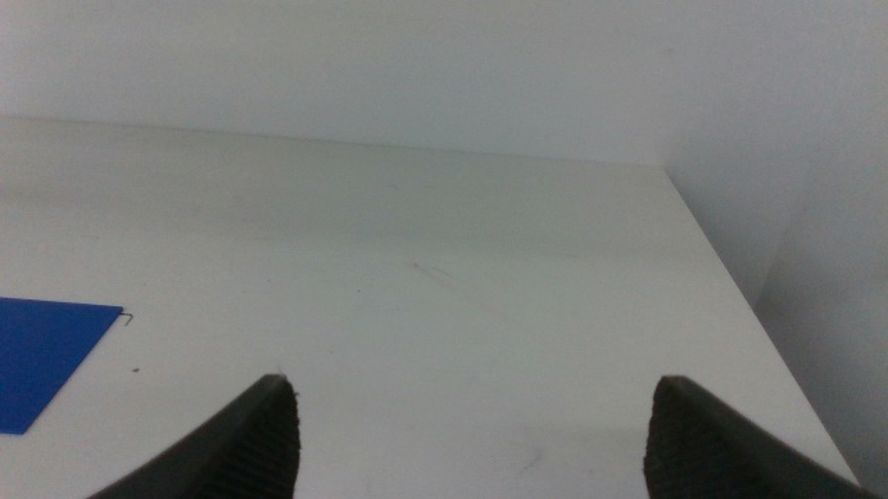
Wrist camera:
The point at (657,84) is 0.09 m above the work surface.
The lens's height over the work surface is 0.24 m.
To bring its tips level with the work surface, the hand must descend 0.15 m.
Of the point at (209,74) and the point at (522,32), the point at (209,74) is lower.
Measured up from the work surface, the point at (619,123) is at 0.05 m.
